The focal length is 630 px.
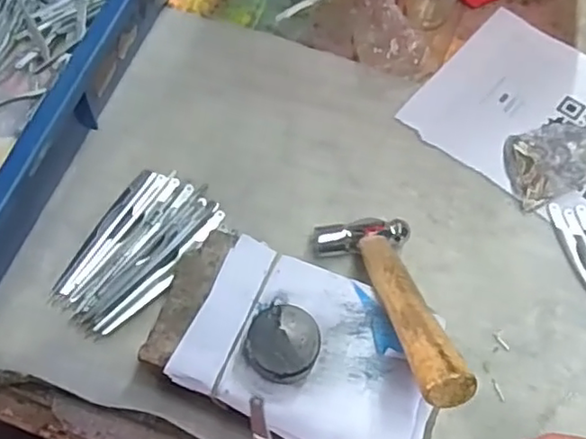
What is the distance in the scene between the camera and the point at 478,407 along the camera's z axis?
1.253ft

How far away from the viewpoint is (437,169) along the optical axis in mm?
451

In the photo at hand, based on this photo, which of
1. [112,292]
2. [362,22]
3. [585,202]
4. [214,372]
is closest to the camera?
[214,372]

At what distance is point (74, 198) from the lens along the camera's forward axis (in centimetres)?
42.0

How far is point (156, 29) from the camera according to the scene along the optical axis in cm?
48.8

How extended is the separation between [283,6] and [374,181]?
0.170 meters

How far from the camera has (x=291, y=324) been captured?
336 mm

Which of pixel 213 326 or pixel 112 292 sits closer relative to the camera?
pixel 213 326

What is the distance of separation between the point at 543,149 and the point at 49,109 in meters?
0.337

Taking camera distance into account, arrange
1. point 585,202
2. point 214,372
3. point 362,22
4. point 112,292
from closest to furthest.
point 214,372 → point 112,292 → point 585,202 → point 362,22

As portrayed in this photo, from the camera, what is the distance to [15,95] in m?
0.446

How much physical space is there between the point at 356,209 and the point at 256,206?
68 mm

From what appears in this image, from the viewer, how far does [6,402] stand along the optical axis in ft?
1.249

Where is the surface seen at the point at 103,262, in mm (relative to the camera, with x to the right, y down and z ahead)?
(-123, 28, 401)

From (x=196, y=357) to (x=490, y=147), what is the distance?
10.23 inches

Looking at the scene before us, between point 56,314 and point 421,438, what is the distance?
228mm

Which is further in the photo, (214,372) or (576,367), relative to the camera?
(576,367)

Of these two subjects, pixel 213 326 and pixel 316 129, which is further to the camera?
pixel 316 129

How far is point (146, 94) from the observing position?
0.460 m

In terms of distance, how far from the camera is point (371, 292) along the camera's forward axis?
0.367 m

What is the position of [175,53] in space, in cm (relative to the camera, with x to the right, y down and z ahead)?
(-9.0, -12.8, 47.8)

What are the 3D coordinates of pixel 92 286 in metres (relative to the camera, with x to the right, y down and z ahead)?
(-0.127, 0.042, 0.393)

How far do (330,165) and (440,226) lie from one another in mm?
87
